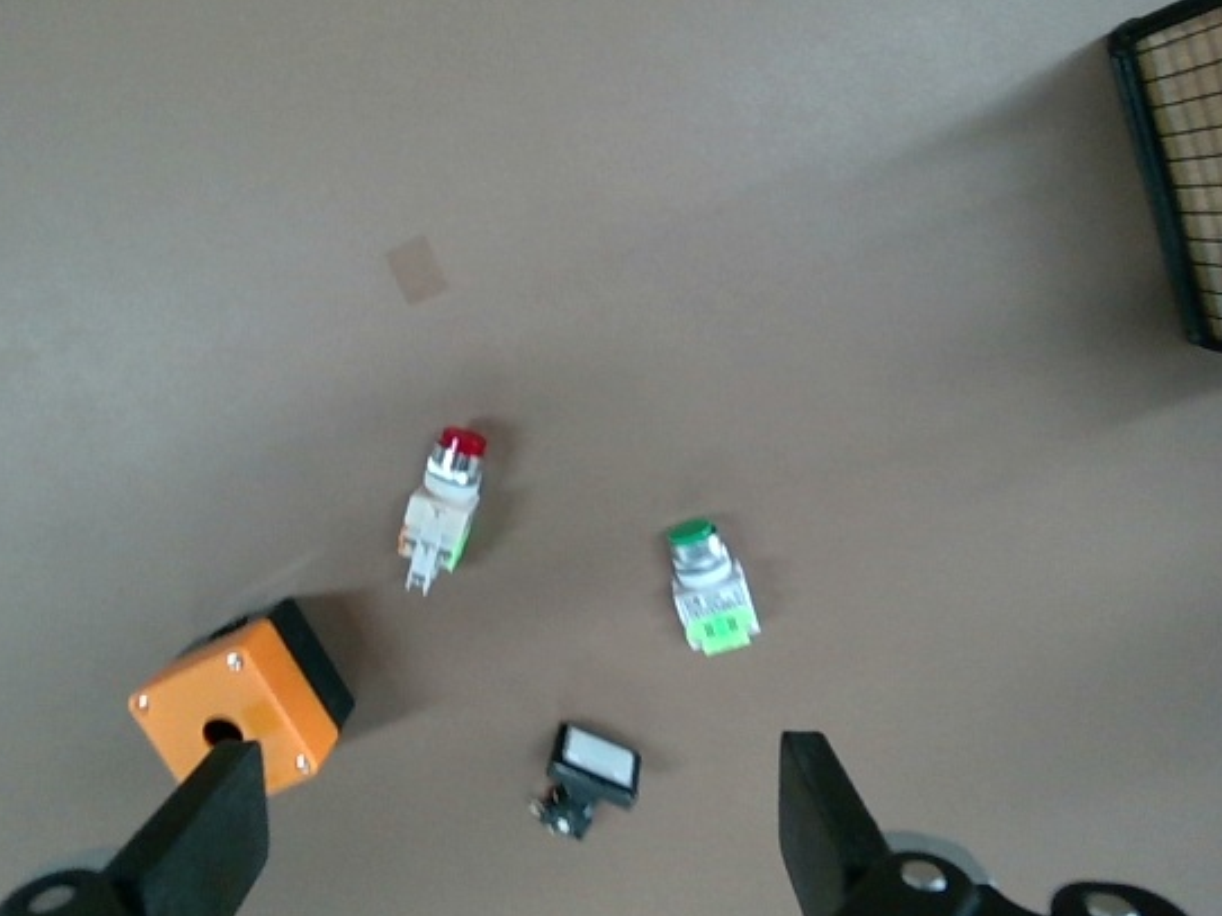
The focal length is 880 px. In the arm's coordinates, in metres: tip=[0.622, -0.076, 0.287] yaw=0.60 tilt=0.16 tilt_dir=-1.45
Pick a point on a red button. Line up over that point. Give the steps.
Red button: pixel (448, 509)
Spot straight below the gripper: (604, 415)
Gap right in the picture ≈ -0.077 m
Gap up in the picture ≈ -0.040 m
Picture right, in the arm's axes = (cos(yaw), sin(yaw)) = (cos(0.60), sin(0.60)) = (0.825, 0.565)
Picture up, in the arm's axes = (-sin(yaw), cos(yaw)) = (-0.565, 0.825)
Move = gap right * picture right + gap up * picture up = -0.077 * (0.825, 0.565) + (-0.040) * (-0.565, 0.825) = (-0.041, -0.077) m
Target = tip + move = (0.622, -0.076) + (-0.041, -0.077) = (0.581, -0.153) m
Distance to move = sqrt((-0.041)^2 + (-0.077)^2) = 0.087 m
Lined up before moving (within 0.02 m)? 0.087 >= 0.02, so no
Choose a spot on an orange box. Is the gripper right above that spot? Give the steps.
Orange box: pixel (239, 698)
Spot straight below the gripper: (604, 415)
Gap right in the picture ≈ -0.182 m
Gap up in the picture ≈ -0.129 m
Picture right, in the arm's axes = (cos(yaw), sin(yaw)) = (cos(0.60), sin(0.60)) = (0.825, 0.565)
Picture up, in the arm's axes = (-sin(yaw), cos(yaw)) = (-0.565, 0.825)
Move = gap right * picture right + gap up * picture up = -0.182 * (0.825, 0.565) + (-0.129) * (-0.565, 0.825) = (-0.077, -0.209) m
Target = tip + move = (0.622, -0.076) + (-0.077, -0.209) = (0.545, -0.285) m
Distance to move = sqrt((-0.077)^2 + (-0.209)^2) = 0.223 m
Lined up (within 0.02 m)? 0.223 >= 0.02, so no
